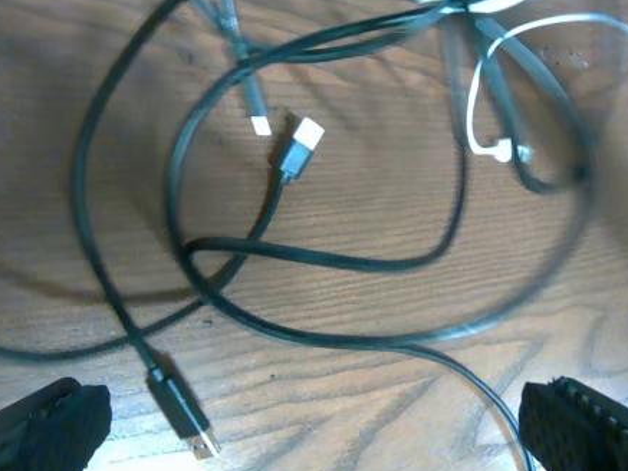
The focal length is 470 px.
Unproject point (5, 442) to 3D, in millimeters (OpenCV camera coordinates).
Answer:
(-47, 31, 69)

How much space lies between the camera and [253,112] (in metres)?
0.246

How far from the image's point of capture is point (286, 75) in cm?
26.2

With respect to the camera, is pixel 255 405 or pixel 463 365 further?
pixel 463 365

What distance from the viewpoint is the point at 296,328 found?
0.236 meters

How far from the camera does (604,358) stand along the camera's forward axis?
1.208ft

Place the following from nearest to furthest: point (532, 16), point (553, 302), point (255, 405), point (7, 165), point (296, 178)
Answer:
point (7, 165) → point (255, 405) → point (296, 178) → point (553, 302) → point (532, 16)

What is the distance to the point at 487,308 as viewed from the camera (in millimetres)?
310

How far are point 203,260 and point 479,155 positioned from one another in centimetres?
21.7

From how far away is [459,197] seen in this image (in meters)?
0.316

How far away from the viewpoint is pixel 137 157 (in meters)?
0.211

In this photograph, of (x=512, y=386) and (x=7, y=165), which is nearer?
(x=7, y=165)

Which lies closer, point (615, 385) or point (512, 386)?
point (512, 386)

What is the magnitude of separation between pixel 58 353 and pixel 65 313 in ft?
0.051

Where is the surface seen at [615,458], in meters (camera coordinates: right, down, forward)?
(0.048, 0.035, 0.072)

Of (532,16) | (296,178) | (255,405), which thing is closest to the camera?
(255,405)

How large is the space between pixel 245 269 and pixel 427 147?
15.5 centimetres

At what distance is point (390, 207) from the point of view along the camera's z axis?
0.282m

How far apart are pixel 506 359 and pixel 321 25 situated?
0.246 meters

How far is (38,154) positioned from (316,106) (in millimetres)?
144

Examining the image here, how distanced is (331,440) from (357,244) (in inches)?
4.10

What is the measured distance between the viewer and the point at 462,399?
28.3 cm

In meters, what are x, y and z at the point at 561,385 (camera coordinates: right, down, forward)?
(0.048, 0.029, 0.089)
